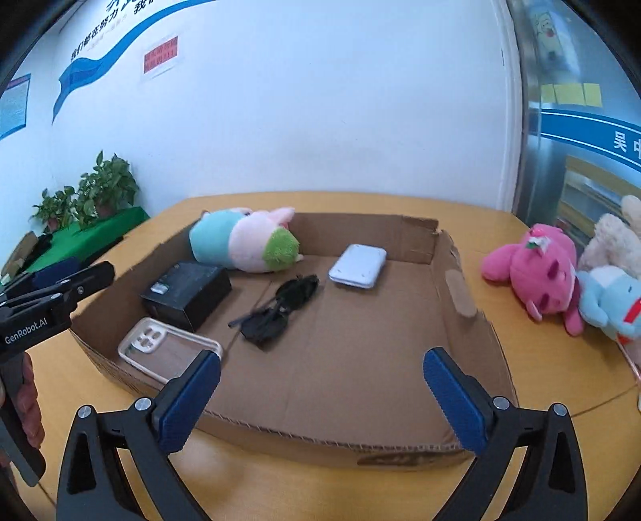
(1) How far away does the cardboard box at (461,289) sit from the point where this was shot? Tell me briefly.
Solution: The cardboard box at (461,289) lies at roughly 0.234 meters from the camera.
(2) How far away does point (181,158) sit from the point where this was shot? Tell me briefly.
Solution: Point (181,158) lies at roughly 0.840 meters from the camera.
(3) How far away does point (432,427) sit from the point where this was shot? Tell me briefly.
Solution: Point (432,427) lies at roughly 0.175 meters from the camera.
(4) How far away does point (323,482) sit from the point where this was shot? Tell me briefly.
Solution: Point (323,482) lies at roughly 0.148 meters from the camera.
